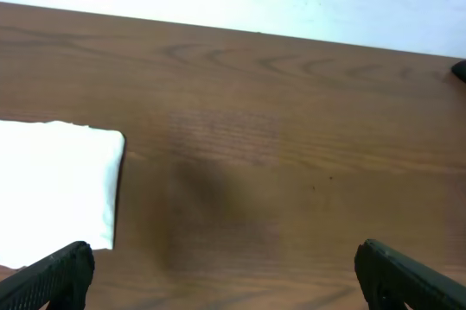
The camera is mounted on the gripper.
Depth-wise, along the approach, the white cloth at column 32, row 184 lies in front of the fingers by 0.216 metres.
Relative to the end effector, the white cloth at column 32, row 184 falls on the left.
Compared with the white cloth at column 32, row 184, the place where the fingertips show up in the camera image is lower.
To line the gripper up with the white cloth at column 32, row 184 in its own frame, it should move 0.234 metres to the left and 0.107 metres down.
